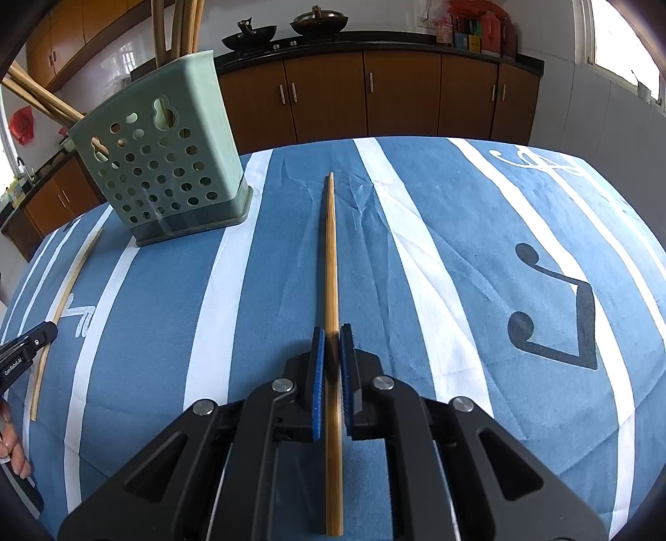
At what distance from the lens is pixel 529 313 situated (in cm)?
12.6

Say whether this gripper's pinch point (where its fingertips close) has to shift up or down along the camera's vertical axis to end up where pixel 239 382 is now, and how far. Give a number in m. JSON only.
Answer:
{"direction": "down", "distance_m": 0.023}

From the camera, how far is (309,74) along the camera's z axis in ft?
3.205

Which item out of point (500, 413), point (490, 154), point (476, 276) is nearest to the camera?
point (500, 413)

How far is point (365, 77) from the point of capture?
1004 millimetres

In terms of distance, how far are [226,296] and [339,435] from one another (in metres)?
0.110

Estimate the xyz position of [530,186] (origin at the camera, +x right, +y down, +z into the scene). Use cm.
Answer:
(22.8, -9.7, 21.9)

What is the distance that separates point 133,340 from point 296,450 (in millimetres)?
138

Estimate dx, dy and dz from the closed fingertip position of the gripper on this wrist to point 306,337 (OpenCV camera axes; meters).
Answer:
(-0.015, 0.000, 0.006)

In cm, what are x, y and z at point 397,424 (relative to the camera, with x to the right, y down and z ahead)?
(1.8, 4.3, 6.1)

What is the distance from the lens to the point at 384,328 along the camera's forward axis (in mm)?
134

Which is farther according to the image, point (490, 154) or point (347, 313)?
point (490, 154)

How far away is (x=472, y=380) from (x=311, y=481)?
3.61 inches

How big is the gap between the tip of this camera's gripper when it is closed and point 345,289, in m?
0.036

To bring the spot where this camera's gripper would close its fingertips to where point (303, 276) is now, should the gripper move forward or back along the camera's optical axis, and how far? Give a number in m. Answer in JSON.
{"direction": "forward", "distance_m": 0.033}

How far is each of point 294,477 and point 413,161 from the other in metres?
0.291

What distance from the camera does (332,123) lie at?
1198 millimetres

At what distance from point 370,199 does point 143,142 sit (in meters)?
0.192

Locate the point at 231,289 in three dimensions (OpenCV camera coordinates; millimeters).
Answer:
(-67, 13, 162)

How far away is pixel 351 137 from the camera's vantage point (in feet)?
4.162

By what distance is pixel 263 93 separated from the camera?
102.1cm

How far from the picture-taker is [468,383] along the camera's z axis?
0.352ft

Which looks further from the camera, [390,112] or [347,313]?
[390,112]

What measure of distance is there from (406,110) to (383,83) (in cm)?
20.4

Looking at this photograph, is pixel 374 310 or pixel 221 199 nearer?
pixel 374 310

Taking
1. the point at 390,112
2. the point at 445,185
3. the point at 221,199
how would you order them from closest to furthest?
the point at 221,199 → the point at 445,185 → the point at 390,112

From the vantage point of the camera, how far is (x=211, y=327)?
0.144m
